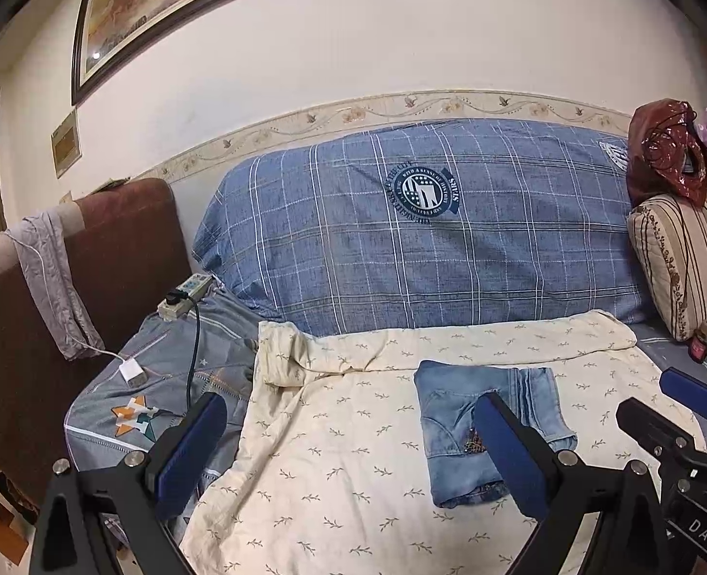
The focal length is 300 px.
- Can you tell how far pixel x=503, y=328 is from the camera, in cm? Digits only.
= 57
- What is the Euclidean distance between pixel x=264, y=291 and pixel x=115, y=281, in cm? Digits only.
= 47
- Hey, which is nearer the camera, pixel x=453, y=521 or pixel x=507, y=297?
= pixel x=453, y=521
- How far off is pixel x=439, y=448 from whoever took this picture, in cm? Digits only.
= 31
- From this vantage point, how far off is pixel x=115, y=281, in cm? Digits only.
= 64
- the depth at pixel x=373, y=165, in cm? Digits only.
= 62
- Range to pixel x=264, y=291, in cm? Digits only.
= 65
